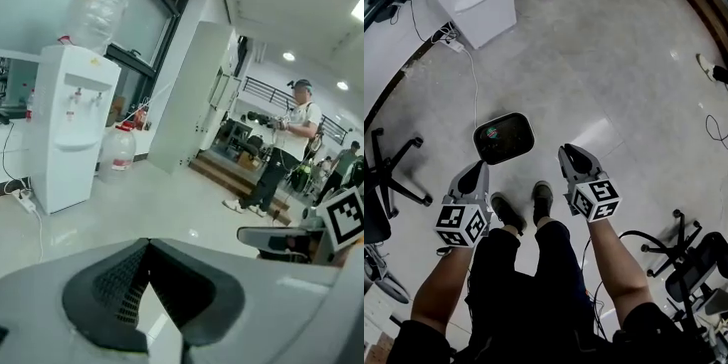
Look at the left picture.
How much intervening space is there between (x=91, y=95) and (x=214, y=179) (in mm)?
2047

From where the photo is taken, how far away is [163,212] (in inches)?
46.28

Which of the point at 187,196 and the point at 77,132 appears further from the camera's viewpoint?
the point at 187,196

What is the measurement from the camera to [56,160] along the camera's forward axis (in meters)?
0.512

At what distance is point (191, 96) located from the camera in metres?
1.521

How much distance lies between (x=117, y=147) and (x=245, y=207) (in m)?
1.652

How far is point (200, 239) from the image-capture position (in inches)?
43.27

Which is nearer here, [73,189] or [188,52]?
[73,189]

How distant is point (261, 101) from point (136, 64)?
731.6cm

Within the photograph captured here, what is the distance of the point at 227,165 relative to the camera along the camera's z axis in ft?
8.548

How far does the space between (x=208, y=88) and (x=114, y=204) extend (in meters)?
1.464

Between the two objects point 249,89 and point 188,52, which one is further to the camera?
point 249,89

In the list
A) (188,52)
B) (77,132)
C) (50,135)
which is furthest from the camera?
(188,52)

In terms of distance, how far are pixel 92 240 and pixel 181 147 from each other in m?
1.347

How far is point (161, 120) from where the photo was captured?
5.555 feet

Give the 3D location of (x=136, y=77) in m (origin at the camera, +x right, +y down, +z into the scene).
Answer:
(-0.509, -1.280, 1.527)

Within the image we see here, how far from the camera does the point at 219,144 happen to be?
3.974 meters

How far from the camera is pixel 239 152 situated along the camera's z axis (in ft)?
10.263

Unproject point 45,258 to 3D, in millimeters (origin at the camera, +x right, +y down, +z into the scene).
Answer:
(-581, 368, 468)

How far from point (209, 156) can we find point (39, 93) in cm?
250.5

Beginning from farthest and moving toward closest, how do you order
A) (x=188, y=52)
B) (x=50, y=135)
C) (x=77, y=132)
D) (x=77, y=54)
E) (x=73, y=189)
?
(x=188, y=52) > (x=73, y=189) > (x=77, y=132) > (x=50, y=135) > (x=77, y=54)

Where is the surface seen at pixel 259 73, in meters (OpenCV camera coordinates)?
(3.979, -4.998, 6.077)

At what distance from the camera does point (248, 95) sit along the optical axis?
21.808 ft
